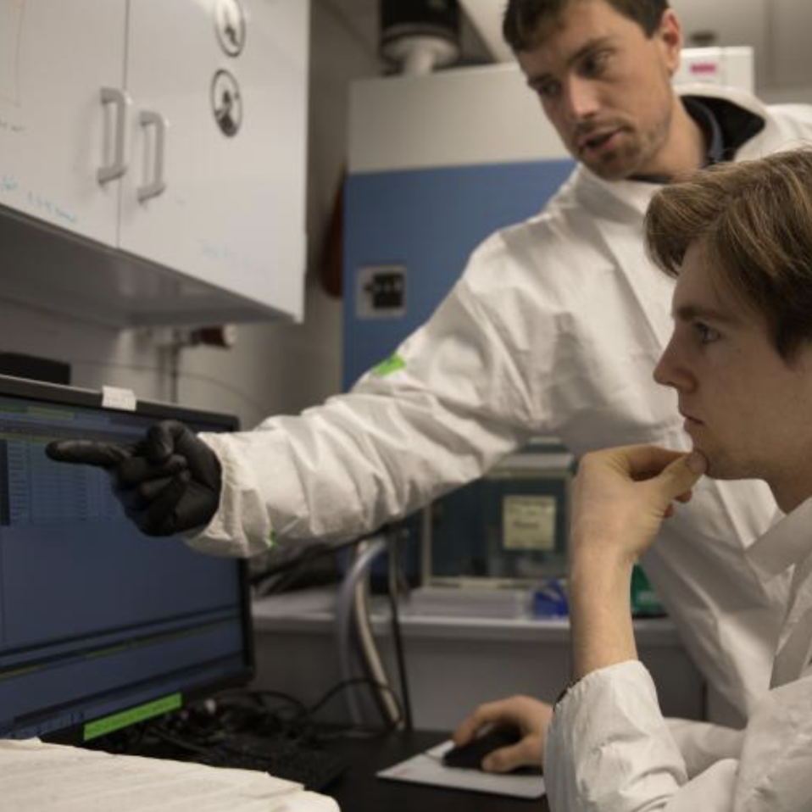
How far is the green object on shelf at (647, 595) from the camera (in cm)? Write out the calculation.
Endpoints: (634, 565), (662, 616)
True span ~ 9.8 cm
Span in the image = sqrt((662 - 634)**2 + (616 - 565)**2) = 58 px
Focal length ~ 1030 px
Distance from the camera = focal length * true span / span in the image = 1030 * 9.8 / 58 = 174.0 cm
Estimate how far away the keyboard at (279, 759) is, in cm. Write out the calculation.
Endpoints: (205, 745), (339, 778)
True span ~ 16.9 cm
Span in the image = sqrt((339 - 205)**2 + (778 - 745)**2) = 138 px
Distance from the camera = focal length * true span / span in the image = 1030 * 16.9 / 138 = 126.1 cm
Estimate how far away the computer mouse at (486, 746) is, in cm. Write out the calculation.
Endpoints: (444, 765), (519, 730)
True span ~ 10.7 cm
Span in the image = sqrt((519 - 444)**2 + (765 - 730)**2) = 83 px
Distance from the camera = focal length * true span / span in the image = 1030 * 10.7 / 83 = 132.8 cm
